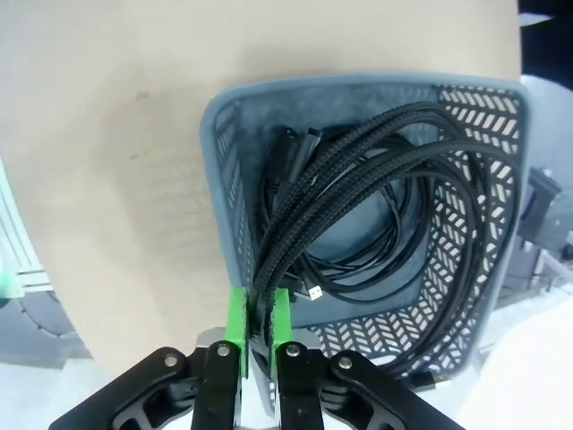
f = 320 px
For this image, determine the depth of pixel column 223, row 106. 15.5cm, roughly.
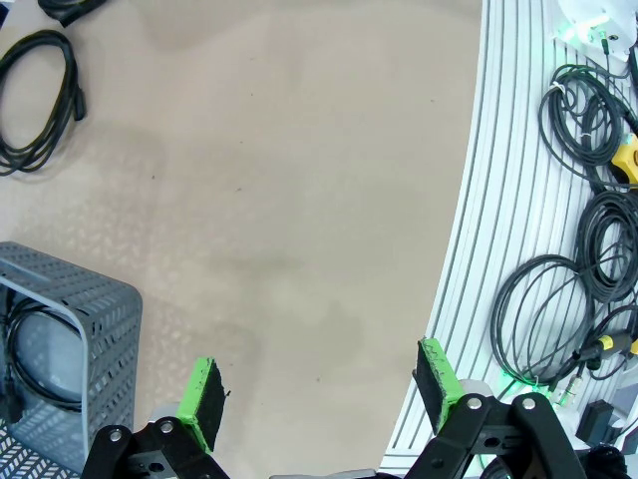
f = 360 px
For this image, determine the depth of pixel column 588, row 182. 50.0cm, roughly.
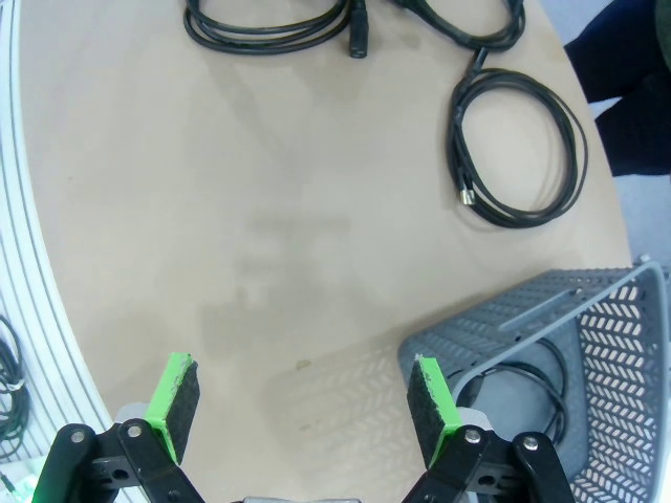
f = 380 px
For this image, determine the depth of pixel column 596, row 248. 35.9cm, roughly.
